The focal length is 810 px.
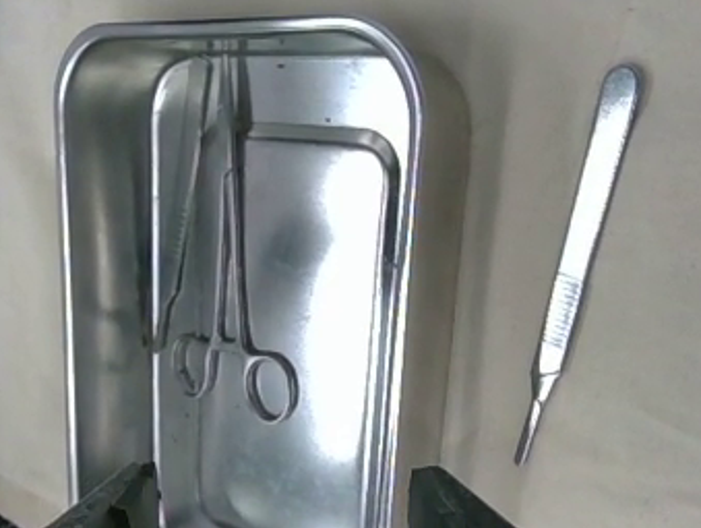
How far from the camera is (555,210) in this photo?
249 mm

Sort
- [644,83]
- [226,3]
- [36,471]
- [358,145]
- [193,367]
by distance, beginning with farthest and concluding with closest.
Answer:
1. [36,471]
2. [193,367]
3. [226,3]
4. [358,145]
5. [644,83]

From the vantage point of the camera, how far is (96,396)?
1.103 ft

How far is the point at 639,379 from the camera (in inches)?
9.46

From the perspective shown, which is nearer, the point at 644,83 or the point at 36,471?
the point at 644,83

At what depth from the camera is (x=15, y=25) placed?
0.38 meters

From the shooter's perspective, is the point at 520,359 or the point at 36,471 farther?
the point at 36,471

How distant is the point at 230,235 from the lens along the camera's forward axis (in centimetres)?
32.2

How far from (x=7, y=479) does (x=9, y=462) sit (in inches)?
0.50

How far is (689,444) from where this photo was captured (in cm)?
23.4

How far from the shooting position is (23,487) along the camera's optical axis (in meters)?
0.43

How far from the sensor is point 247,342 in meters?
0.32

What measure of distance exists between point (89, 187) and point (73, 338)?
61mm

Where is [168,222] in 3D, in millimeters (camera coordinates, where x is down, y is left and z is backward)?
(-17, 77, -342)

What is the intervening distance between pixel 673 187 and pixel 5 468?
37.6 cm

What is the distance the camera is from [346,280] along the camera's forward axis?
0.29m

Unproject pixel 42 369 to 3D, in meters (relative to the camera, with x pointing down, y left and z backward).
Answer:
(0.054, 0.158, -0.404)

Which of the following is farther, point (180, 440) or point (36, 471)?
point (36, 471)

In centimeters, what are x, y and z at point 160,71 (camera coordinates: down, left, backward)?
(-7.6, 7.6, -32.8)

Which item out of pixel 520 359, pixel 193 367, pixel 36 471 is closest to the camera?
pixel 520 359

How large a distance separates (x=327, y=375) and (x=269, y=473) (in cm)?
5.5

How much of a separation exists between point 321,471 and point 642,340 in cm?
13.3

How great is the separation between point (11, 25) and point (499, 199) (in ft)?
0.84
